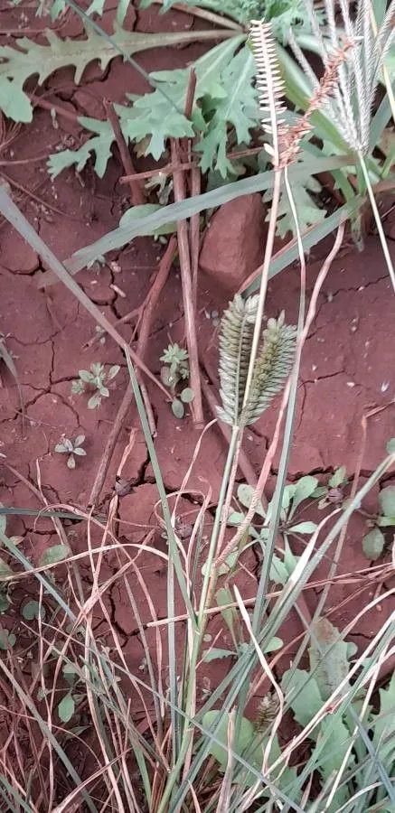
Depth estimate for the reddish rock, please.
19.9 inches.
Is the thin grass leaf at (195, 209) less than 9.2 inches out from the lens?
No.
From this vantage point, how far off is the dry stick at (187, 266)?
20.2 inches.
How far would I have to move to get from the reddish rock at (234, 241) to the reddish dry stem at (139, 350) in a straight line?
3.0 inches.
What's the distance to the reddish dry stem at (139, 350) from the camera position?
20.4 inches.
